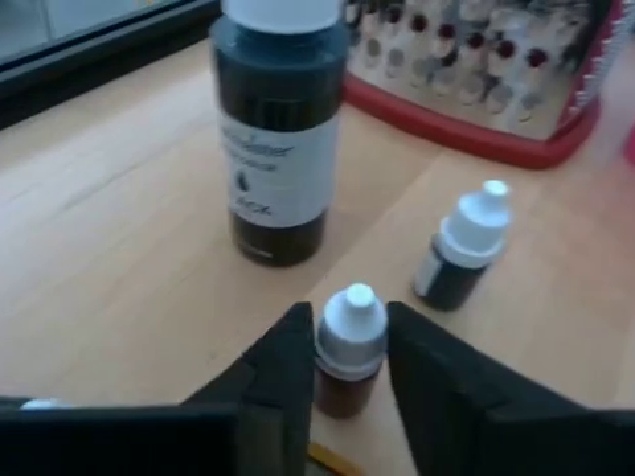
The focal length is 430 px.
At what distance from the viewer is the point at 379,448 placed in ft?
0.377

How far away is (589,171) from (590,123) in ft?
0.098

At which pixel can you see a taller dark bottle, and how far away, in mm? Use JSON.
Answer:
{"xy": [277, 132], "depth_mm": 107}

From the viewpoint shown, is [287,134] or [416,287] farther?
[416,287]

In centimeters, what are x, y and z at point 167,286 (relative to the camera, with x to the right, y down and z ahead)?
(-5.1, 1.6, 14.3)

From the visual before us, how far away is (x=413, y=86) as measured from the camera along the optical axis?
20.3 centimetres

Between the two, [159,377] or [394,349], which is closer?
[394,349]

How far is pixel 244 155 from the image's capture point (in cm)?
11.5

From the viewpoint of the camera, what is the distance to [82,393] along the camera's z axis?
11.7cm

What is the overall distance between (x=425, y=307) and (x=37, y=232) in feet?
0.463

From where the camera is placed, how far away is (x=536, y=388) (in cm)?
6.4

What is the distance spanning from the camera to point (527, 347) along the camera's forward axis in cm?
13.9

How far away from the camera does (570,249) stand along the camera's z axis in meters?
0.168

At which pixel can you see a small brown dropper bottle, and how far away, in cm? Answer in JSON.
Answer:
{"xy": [347, 360], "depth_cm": 10.1}

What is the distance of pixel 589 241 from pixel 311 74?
13.8cm

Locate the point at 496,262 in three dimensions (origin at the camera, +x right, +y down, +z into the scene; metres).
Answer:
(0.067, 0.009, 0.161)

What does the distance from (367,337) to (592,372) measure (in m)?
0.086

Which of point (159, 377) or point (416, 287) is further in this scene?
point (416, 287)

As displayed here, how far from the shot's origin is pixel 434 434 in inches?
2.96
